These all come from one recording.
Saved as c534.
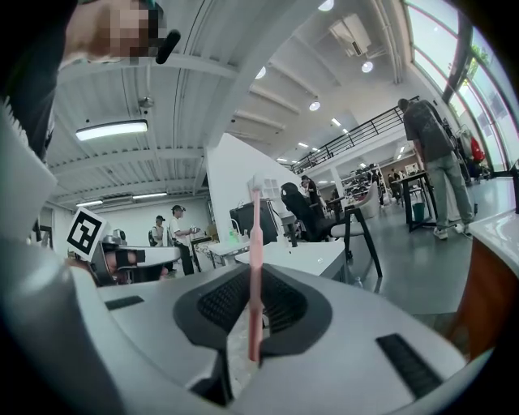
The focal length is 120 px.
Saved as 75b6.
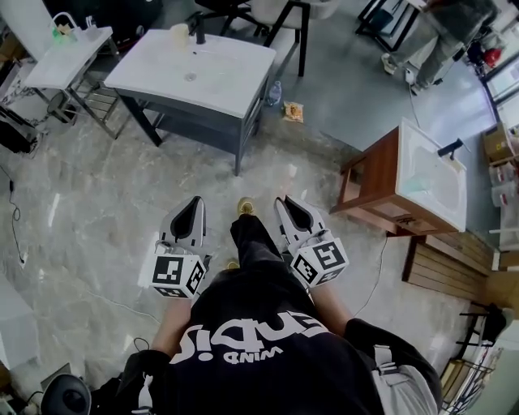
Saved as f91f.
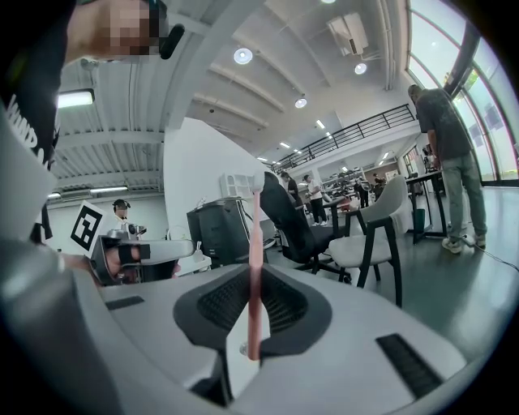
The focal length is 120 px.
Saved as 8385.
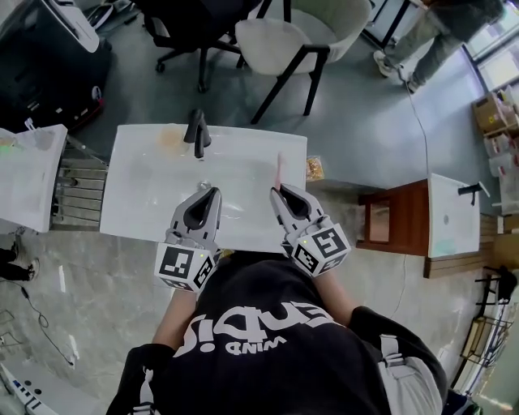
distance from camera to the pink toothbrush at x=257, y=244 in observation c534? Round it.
0.1m.
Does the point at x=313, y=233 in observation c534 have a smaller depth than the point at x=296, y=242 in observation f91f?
Nope.
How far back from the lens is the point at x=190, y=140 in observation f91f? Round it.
2.0m.
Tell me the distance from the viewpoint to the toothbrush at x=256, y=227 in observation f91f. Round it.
0.1m.
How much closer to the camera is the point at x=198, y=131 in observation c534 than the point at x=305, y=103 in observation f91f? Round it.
1.8m.
